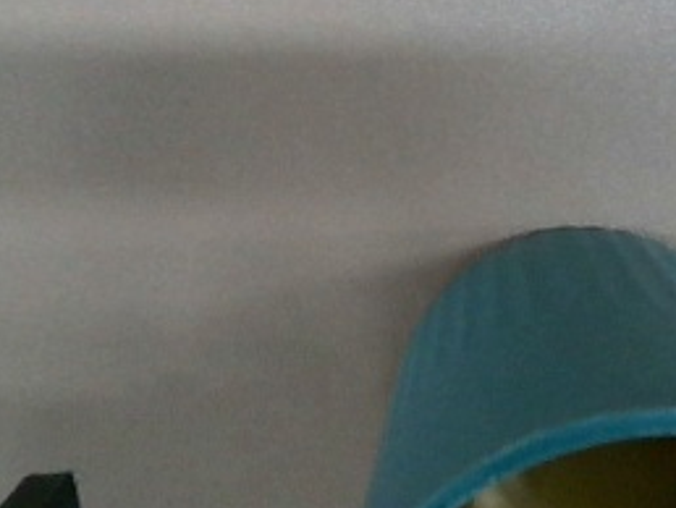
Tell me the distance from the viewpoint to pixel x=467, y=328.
Roughly 16.6 cm.
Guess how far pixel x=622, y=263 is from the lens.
Estimated at 17.1 cm.
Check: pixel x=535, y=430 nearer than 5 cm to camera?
no
